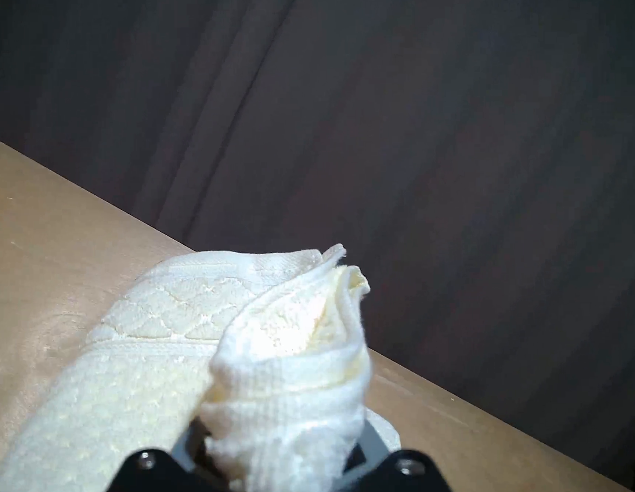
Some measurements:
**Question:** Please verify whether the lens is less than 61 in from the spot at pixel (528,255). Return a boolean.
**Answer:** true

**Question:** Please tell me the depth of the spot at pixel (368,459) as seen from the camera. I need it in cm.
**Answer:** About 7.8 cm.

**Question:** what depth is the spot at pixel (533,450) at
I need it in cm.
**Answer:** It's roughly 35.4 cm from the lens.

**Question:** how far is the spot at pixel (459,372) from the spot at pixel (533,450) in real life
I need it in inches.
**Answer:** Just about 24.1 in.

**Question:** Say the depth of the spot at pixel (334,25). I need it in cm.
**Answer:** Estimated at 76.1 cm.

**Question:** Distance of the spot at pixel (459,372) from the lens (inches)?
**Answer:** Roughly 36.9 in.

